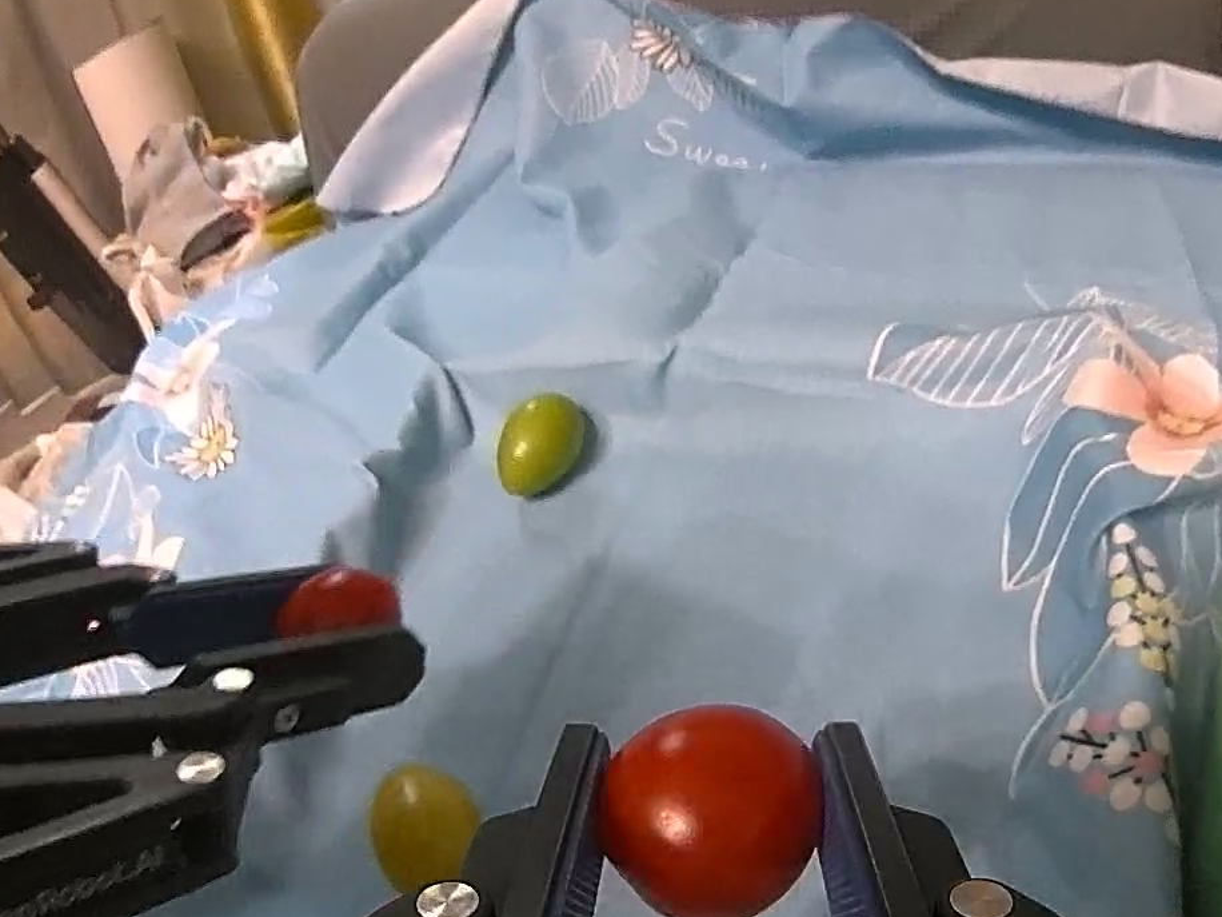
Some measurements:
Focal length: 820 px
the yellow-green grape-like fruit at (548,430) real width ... 1.3 in.
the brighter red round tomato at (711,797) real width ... 1.2 in.
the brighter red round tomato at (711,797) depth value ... 4.0 in.
